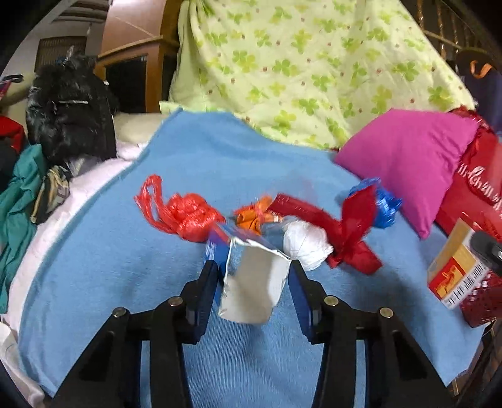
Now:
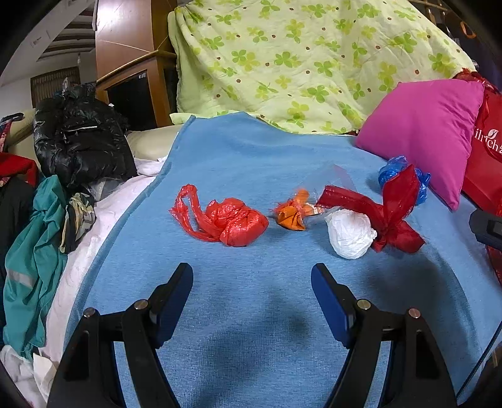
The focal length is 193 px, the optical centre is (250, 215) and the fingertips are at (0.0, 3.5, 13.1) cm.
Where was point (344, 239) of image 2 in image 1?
[297, 249]
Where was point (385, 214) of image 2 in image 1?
[343, 231]
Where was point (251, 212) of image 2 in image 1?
[210, 210]
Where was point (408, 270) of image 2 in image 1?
[362, 291]
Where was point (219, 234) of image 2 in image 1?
[176, 227]
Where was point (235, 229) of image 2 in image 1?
[191, 224]
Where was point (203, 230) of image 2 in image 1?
[162, 221]
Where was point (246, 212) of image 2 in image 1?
[205, 209]
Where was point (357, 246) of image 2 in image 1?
[310, 259]
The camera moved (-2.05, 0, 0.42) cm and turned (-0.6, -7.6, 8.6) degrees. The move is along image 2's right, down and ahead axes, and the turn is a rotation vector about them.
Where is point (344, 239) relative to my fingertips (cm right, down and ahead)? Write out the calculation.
Match in image 1: (297, 249)
Lens distortion: too large to triangulate
Depth ≈ 19.4 cm
Right of the camera ≈ 10.4 cm
Down from the camera ≈ 2.6 cm
From the fingertips = (right, down, depth) − fingertips = (10.4, 2.6, 19.4) − (0.0, 3.5, 13.1) = (10.4, -0.9, 6.3) cm
Would closing now pinch that exact spot? no
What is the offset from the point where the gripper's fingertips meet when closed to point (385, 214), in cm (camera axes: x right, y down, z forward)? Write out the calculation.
Match in image 1: (343, 231)
Lens distortion: too large to triangulate
Depth ≈ 17.8 cm
Right of the camera ≈ 15.3 cm
Down from the camera ≈ -0.1 cm
From the fingertips = (right, down, depth) − fingertips = (15.3, -0.1, 17.8) − (0.0, 3.5, 13.1) = (15.3, -3.6, 4.7) cm
Would closing now pinch that exact spot? no
